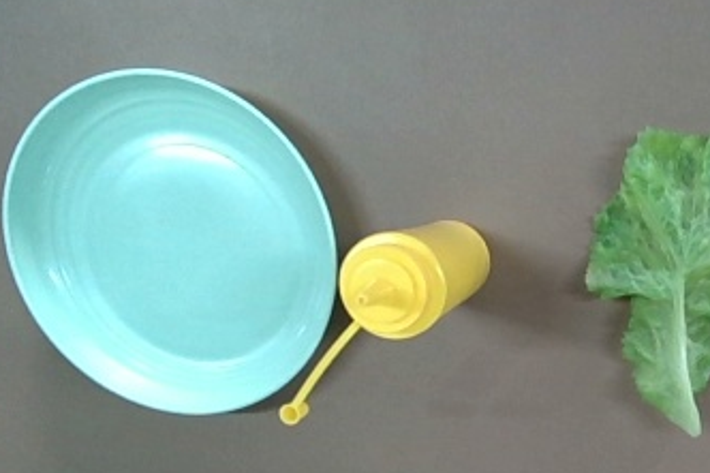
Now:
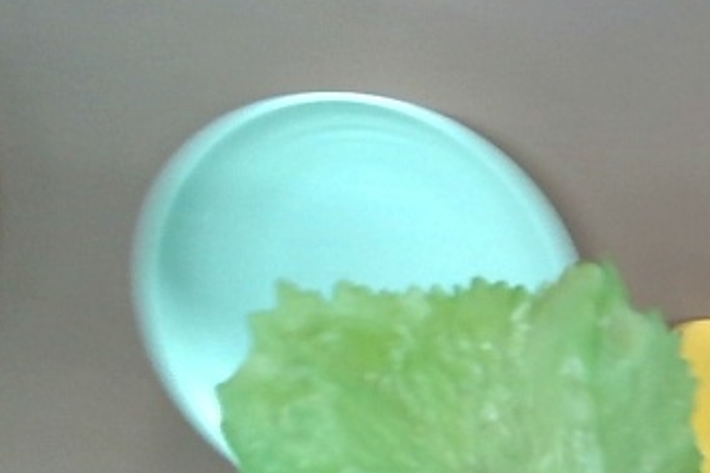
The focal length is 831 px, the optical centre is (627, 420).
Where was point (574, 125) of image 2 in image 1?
[311, 82]
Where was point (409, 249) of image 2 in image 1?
[204, 193]
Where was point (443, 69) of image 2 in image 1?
[211, 53]
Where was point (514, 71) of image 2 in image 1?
[262, 48]
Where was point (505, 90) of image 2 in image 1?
[258, 63]
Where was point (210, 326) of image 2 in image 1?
[62, 271]
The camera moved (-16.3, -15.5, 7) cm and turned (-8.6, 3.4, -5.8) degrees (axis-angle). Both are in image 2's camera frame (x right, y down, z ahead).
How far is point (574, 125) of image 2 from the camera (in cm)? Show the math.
Same point in image 1: (311, 82)
Lens distortion: small
With the camera's turn undone = (311, 82) rotated by (8.6, -3.4, 5.8) degrees = (271, -122)
Parallax in x = 271 − 574 = -303 px
Pixels from centre = 271 − 627 = -356 px
Depth = (focal length × move right − pixels from centre × move ahead) ÷ parallax = (831 × (-16.3) − (-356) × 7) ÷ (-303) = (-13545.3 − (-2492)) ÷ (-303) = -11053.3 ÷ (-303) = 36.5 cm
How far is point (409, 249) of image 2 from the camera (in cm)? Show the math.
Same point in image 1: (204, 193)
Lens distortion: small
With the camera's turn undone = (204, 193) rotated by (8.6, -3.4, 5.8) degrees = (146, -8)
Parallax in x = 146 − 409 = -263 px
Pixels from centre = 146 − 627 = -481 px
Depth = (focal length × move right − pixels from centre × move ahead) ÷ parallax = (831 × (-16.3) − (-481) × 7) ÷ (-263) = (-13545.3 − (-3367)) ÷ (-263) = -10178.3 ÷ (-263) = 38.7 cm
